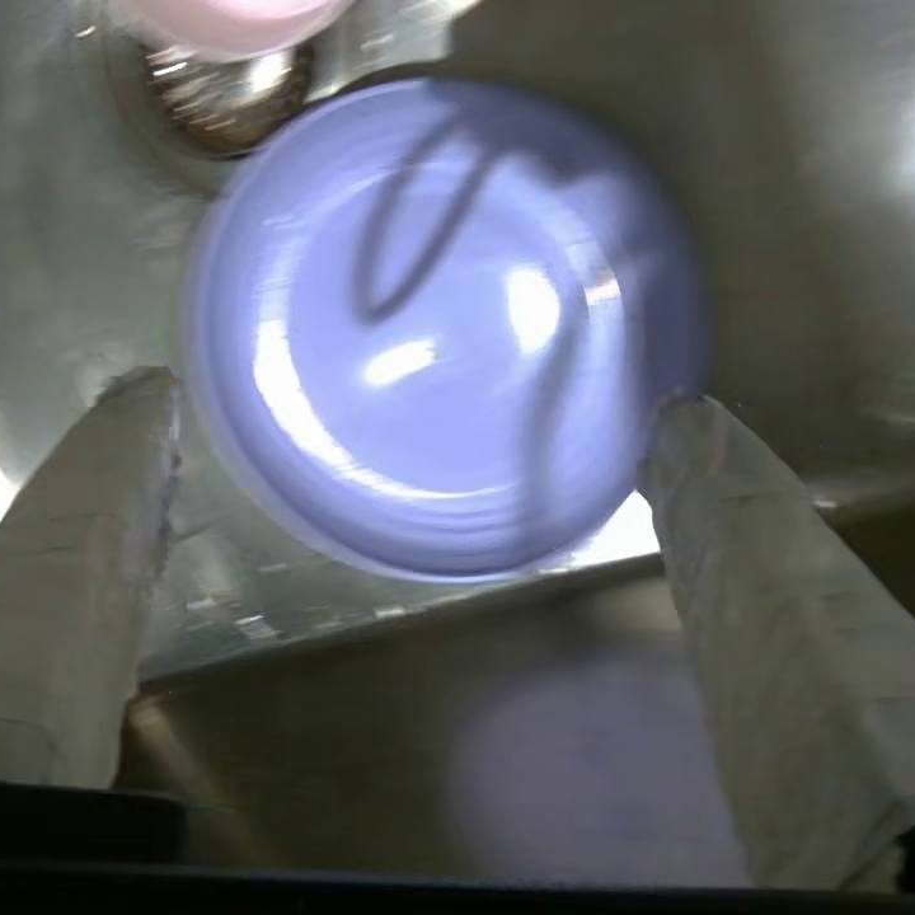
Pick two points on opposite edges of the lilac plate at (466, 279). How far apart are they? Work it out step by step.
Real span ~ 20.9 cm
Opposite edges: (301, 536), (574, 113)
Span in the image = sqrt((574 - 301)**2 + (536 - 113)**2) = 503 px
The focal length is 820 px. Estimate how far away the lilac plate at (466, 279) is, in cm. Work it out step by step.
Depth = focal length * real span / span in the image = 820 * 20.9 / 503 = 34.1 cm
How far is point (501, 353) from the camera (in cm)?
33.2
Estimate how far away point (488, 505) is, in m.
0.355
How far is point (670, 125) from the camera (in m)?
0.298
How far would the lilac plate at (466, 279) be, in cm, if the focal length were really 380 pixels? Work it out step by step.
Depth = focal length * real span / span in the image = 380 * 20.9 / 503 = 15.8 cm
